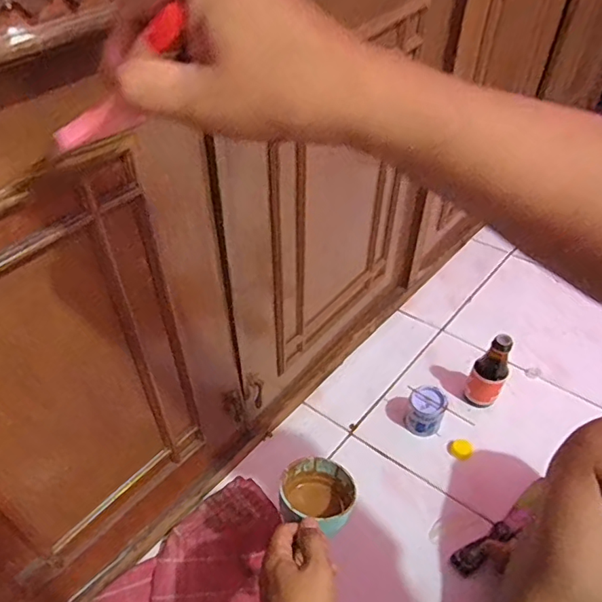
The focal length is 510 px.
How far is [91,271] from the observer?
42.7cm

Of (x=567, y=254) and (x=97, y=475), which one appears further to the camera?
(x=97, y=475)

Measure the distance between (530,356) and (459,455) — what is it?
0.891 ft

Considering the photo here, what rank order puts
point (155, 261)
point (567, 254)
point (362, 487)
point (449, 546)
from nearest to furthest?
point (567, 254) → point (155, 261) → point (449, 546) → point (362, 487)

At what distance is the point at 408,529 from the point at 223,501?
270 mm

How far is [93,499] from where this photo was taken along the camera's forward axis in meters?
0.553

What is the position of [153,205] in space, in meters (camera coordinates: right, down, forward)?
(-0.128, -0.080, 0.447)

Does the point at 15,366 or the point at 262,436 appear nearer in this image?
the point at 15,366

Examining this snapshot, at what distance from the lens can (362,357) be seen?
37.58 inches

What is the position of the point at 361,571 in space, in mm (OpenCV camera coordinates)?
(83, 370, 657)

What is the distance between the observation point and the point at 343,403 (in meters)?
0.861

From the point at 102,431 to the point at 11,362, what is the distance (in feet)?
0.495

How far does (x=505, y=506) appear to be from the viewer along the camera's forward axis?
2.354 feet

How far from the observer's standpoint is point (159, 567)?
2.094 feet

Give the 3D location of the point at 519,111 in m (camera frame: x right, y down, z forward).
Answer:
(0.102, -0.087, 0.265)

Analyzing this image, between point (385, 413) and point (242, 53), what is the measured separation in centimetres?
69.3

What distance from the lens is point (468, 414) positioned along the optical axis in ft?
2.802

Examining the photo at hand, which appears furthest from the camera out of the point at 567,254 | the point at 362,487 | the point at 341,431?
the point at 341,431

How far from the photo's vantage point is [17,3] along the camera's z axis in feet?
0.972

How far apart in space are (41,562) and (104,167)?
42.7 cm

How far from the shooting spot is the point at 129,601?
60.4 cm

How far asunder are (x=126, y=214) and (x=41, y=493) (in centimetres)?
29.4
